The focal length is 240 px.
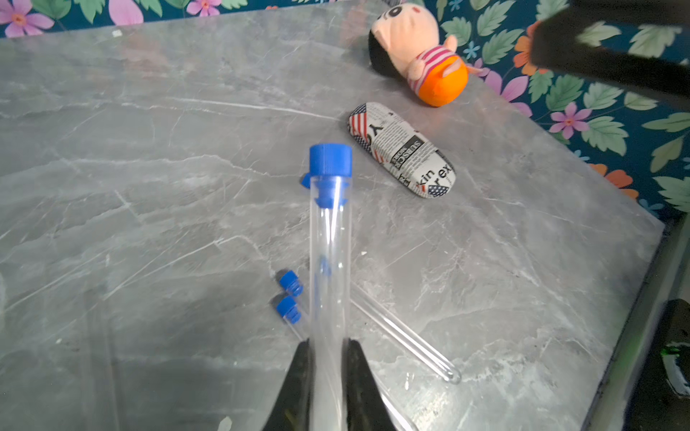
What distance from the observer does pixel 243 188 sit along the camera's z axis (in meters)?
0.270

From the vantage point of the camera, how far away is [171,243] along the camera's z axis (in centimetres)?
22.8

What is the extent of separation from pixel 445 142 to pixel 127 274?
1.371 ft

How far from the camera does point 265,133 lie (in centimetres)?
31.5

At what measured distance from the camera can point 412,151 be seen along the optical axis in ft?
0.970

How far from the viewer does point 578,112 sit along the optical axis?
445mm

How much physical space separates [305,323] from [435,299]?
0.440 ft

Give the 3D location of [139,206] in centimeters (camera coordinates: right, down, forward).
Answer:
(-19.2, -0.9, 23.9)

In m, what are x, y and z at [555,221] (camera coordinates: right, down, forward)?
(0.307, 0.007, 0.335)

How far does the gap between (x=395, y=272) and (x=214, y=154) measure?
24.2 centimetres

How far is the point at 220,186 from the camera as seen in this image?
0.875 feet

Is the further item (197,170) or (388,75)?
(388,75)

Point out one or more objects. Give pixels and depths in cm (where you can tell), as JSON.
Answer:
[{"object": "clear test tube", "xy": [330, 261]}, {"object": "newsprint-patterned case", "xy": [401, 149], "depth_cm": 29.8}]

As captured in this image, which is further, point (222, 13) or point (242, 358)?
point (222, 13)

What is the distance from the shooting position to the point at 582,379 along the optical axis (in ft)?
0.779

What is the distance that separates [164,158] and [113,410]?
8.52 inches

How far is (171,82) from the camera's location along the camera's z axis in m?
0.329
